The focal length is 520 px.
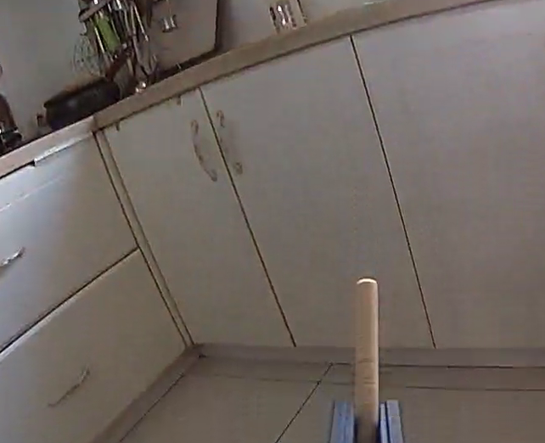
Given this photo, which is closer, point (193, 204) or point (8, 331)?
point (8, 331)

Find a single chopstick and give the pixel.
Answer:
[366, 351]

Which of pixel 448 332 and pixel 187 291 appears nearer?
pixel 448 332

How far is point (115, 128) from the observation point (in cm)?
131.5

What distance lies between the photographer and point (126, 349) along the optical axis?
4.442 ft

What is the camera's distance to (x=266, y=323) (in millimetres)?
1336

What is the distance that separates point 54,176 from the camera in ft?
4.05

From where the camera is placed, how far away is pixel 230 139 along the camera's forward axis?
3.769ft

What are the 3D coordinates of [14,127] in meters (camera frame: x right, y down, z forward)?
(-0.751, -0.286, 1.369)

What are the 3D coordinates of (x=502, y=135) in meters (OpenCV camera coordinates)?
(0.377, -0.153, 0.809)

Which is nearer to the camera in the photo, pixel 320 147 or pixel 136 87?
pixel 320 147

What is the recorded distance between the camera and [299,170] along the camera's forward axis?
3.581ft

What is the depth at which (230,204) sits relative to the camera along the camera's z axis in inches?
48.67

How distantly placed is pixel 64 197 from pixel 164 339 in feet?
1.64

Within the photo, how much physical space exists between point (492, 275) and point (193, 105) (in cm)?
73.4

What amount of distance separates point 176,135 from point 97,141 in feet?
0.93

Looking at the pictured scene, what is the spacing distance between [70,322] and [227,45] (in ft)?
3.13

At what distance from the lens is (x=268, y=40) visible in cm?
98.4
